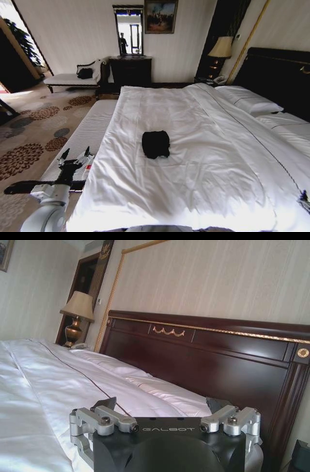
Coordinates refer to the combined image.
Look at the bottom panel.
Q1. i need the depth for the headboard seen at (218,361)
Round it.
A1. About 1.2 meters from the camera.

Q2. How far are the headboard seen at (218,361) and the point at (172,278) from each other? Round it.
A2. The distance is about 0.9 meters.

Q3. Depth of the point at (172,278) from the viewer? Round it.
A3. That's 1.7 meters.

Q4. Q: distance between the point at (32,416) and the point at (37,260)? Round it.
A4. Around 3.6 meters.

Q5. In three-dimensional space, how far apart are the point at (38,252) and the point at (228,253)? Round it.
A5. Best guess: 3.1 meters.

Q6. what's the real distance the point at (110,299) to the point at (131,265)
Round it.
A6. Around 0.5 meters, point to point.

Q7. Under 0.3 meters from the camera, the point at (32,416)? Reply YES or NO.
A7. NO

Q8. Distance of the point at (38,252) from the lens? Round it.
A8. Depth: 3.1 meters.

